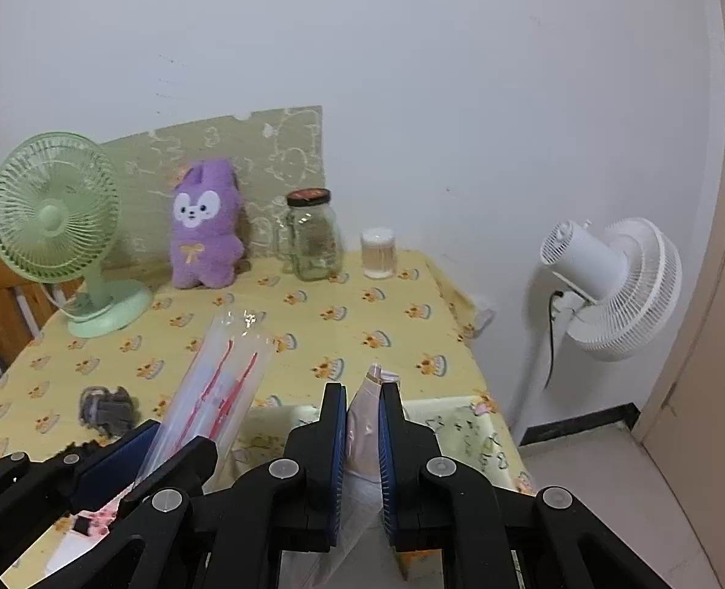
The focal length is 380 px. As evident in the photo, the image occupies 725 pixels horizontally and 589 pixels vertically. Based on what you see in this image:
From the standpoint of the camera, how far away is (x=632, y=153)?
64.4cm

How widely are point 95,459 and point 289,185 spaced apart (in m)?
0.608

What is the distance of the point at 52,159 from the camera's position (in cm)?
33.6

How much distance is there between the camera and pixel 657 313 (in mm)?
477

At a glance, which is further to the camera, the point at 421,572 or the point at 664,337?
the point at 664,337

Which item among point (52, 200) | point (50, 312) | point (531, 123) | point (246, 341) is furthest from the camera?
point (50, 312)

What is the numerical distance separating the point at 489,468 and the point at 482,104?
0.622 m

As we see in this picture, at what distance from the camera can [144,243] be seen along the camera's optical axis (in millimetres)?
672

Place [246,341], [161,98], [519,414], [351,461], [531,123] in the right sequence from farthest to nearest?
1. [519,414]
2. [531,123]
3. [161,98]
4. [246,341]
5. [351,461]

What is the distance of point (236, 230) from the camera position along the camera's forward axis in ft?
2.230

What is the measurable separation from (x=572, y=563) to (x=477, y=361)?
878 mm

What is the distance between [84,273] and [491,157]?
2.374 feet

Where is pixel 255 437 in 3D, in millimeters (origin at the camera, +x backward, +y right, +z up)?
(-236, -73, -97)

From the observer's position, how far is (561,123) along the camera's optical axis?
0.617m

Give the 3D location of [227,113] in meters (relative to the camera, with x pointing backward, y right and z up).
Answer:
(-0.575, -0.236, 0.320)

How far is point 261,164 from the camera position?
627 mm

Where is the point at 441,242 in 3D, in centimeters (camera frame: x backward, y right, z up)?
(-72.5, 15.6, 10.3)

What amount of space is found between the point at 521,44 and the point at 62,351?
3.120 ft

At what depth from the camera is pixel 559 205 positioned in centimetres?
70.2

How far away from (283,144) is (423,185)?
0.265 m

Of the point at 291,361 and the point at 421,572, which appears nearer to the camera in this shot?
the point at 421,572

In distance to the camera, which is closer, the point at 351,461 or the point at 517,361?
the point at 351,461

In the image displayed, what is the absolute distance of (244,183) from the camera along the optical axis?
0.640 metres
